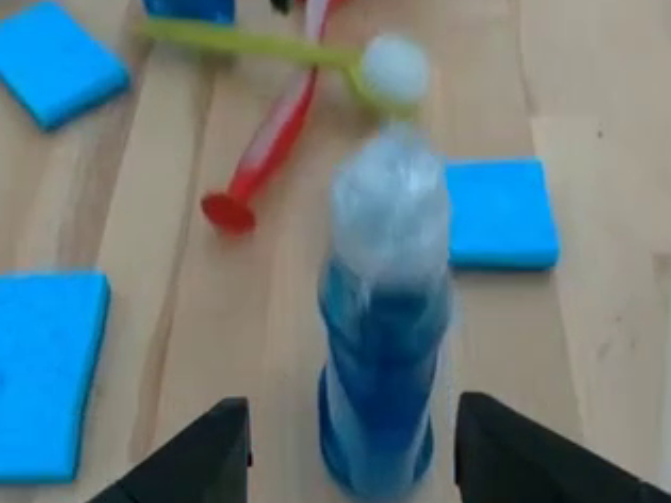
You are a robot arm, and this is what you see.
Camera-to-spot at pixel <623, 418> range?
About 0.301 m.
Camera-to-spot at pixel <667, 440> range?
About 0.295 m.
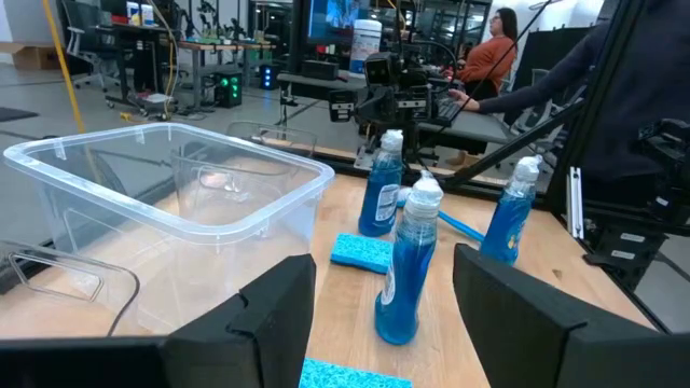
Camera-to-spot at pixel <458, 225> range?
About 0.594 m.
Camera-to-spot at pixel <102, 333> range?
About 0.320 m.
